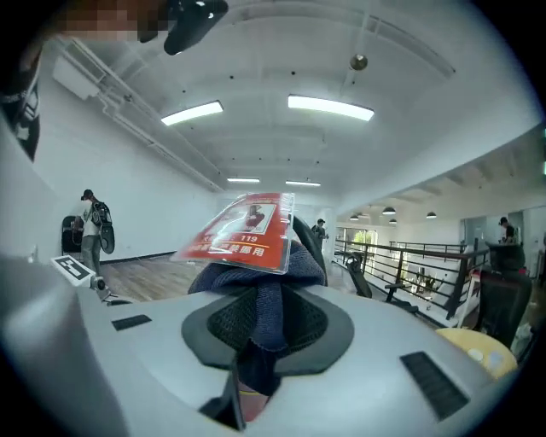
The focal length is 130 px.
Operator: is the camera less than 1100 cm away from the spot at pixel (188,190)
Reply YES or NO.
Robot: YES
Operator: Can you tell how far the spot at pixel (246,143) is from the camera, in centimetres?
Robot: Around 382.8 cm.
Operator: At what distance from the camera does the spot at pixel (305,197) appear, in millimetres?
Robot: 5638 mm.
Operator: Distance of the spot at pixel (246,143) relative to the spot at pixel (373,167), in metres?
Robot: I get 3.859 m.
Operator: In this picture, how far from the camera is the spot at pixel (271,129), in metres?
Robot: Depth: 3.164 m.
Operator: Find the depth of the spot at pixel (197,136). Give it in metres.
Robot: About 3.368 m from the camera.
